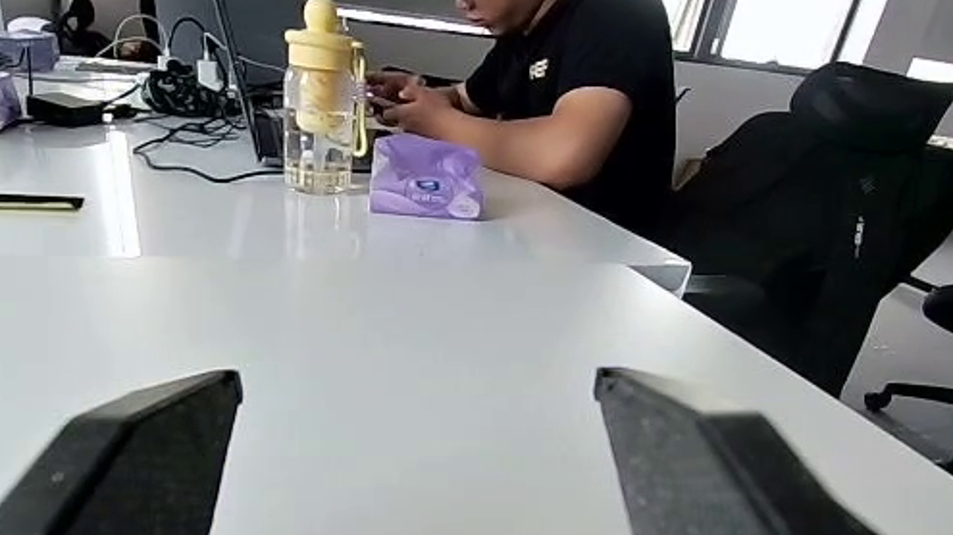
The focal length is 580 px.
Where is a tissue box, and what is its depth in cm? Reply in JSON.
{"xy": [424, 178], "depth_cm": 59.4}
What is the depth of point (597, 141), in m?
0.802
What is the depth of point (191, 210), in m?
0.549
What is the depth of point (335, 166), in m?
0.629
